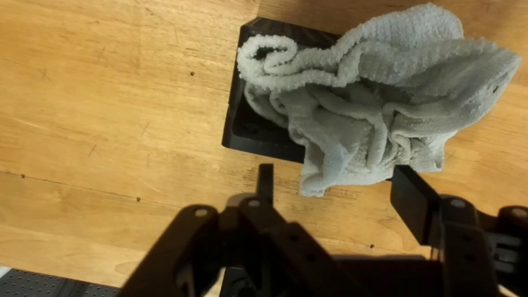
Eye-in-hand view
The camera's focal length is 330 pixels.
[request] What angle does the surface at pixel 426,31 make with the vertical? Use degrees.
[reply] 62 degrees
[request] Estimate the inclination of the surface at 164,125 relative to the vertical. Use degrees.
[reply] 90 degrees
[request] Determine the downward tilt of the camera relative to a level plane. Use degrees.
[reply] 65 degrees
